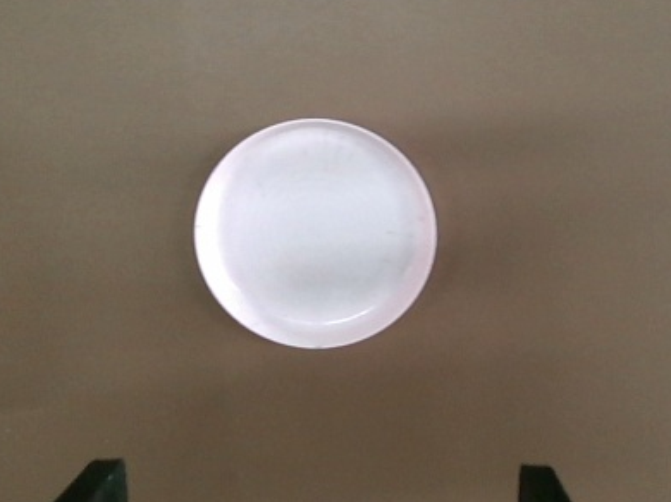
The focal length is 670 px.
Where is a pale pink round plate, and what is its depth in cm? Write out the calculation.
Location: (315, 232)
Opposite edges: (193, 233), (436, 233)
Apparent size = 436 - 193 = 243 px
Actual size: about 18.7 cm
Distance from the camera = focal length * actual size / apparent size = 670 * 18.7 / 243 = 51.6 cm
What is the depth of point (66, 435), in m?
0.574
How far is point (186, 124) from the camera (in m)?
0.503
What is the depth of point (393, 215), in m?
0.526
